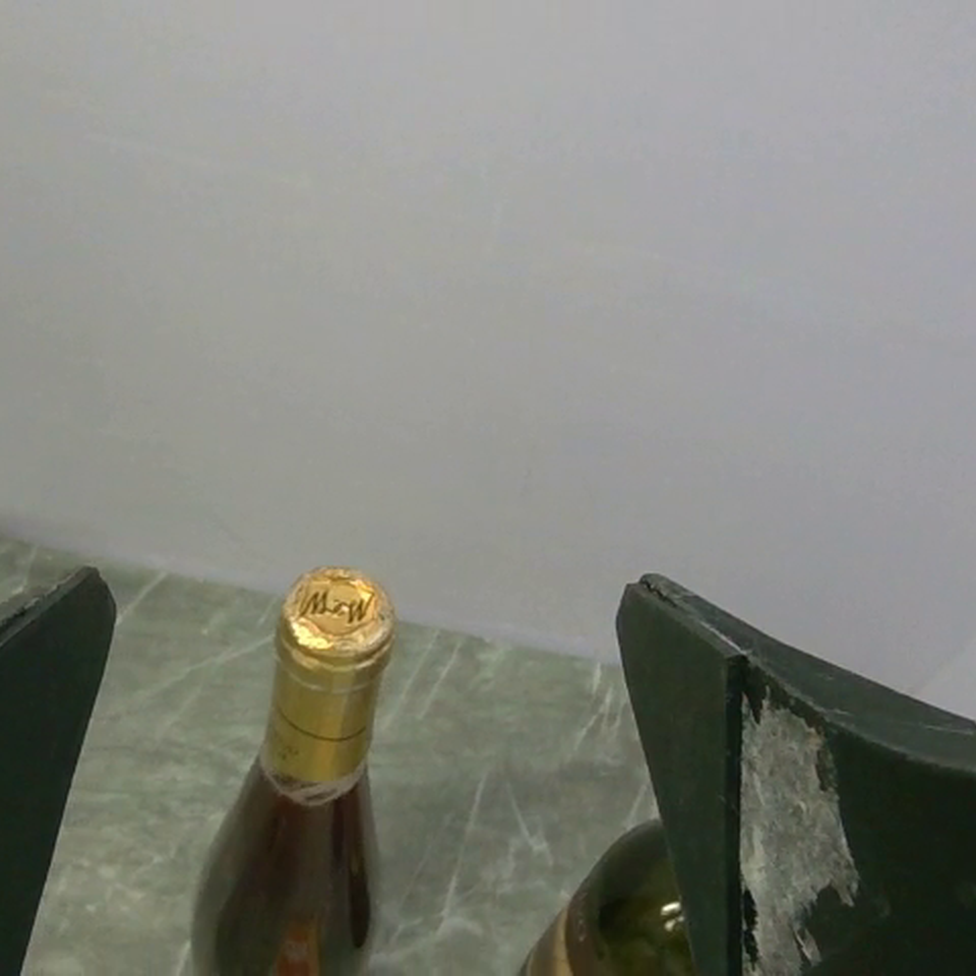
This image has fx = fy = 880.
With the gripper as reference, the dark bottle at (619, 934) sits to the right.
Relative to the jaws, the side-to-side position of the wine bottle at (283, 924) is 3.2 centimeters left.
